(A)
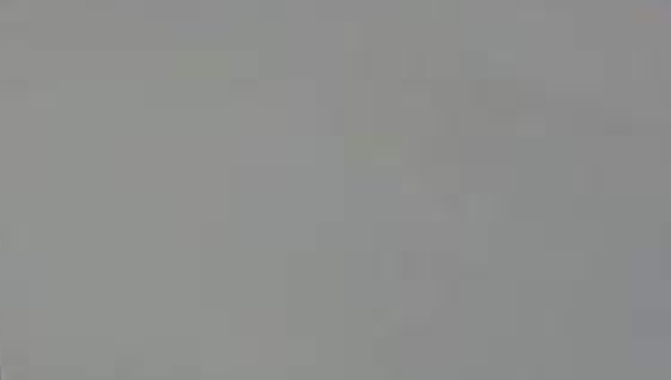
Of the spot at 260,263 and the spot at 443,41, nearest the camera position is the spot at 260,263.
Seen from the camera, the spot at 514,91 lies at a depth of 32.8 centimetres.
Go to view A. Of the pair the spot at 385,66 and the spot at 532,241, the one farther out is the spot at 385,66.
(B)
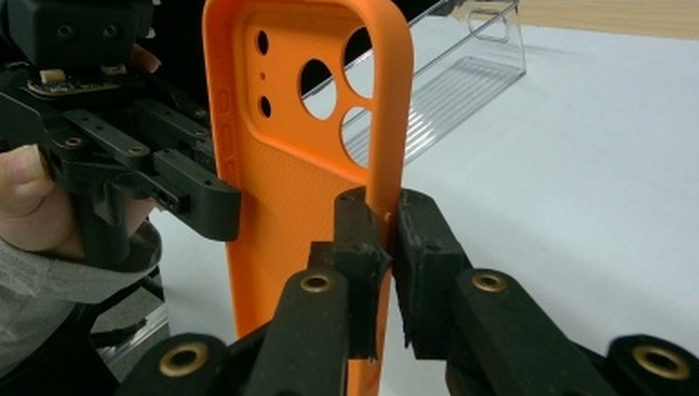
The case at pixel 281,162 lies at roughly 11.8 centimetres from the camera.
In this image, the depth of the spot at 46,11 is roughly 15.6 centimetres.
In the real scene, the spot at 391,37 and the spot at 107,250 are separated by 22.9 centimetres, point to point.
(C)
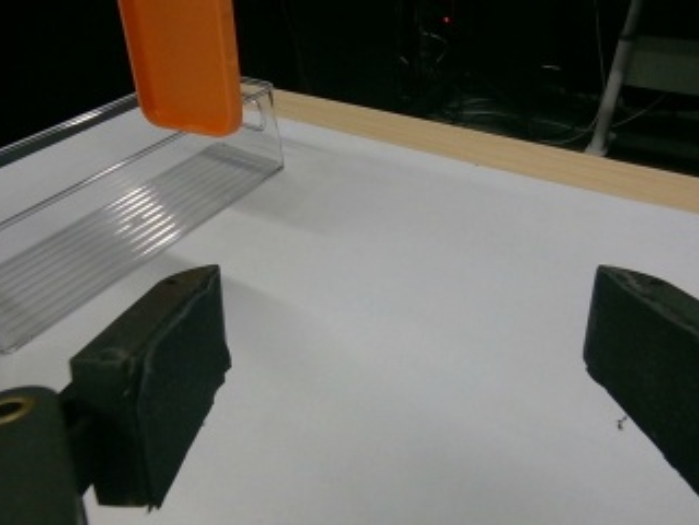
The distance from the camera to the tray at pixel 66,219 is 38.6 centimetres.
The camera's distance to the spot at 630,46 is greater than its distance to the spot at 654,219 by 101.3 centimetres.
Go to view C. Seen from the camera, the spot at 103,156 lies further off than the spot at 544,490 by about 27.3 centimetres.
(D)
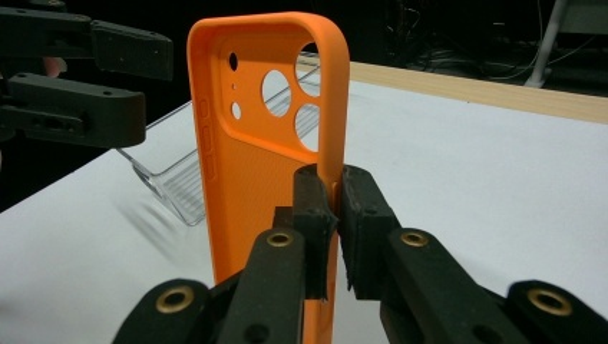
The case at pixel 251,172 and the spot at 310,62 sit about 34.8 centimetres from each other.
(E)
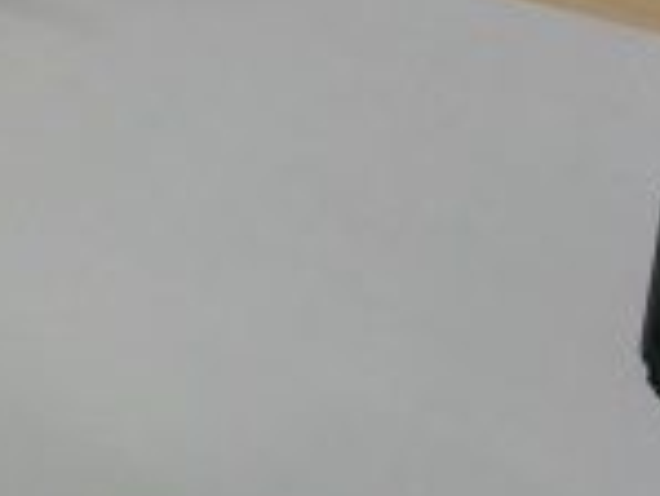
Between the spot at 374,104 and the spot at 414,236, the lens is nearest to the spot at 414,236.
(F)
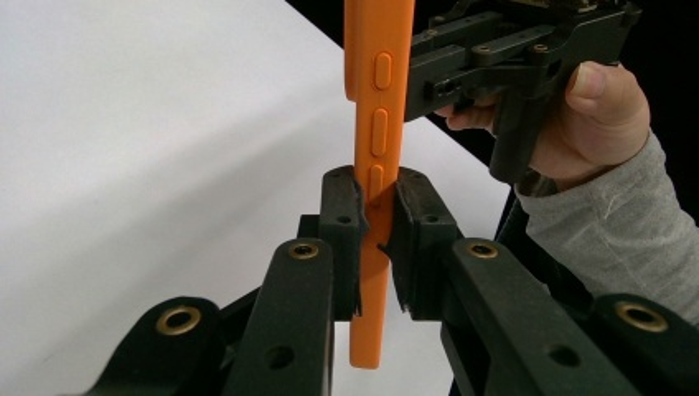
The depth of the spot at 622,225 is 23.8 centimetres.
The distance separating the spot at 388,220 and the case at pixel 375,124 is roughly 3.0 centimetres.
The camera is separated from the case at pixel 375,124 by 9.4 centimetres.
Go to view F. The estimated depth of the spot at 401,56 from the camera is 8.8 centimetres.
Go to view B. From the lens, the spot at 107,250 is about 23.3 centimetres away.
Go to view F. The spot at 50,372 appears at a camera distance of 16.3 centimetres.
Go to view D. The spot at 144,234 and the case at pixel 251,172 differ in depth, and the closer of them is the case at pixel 251,172.
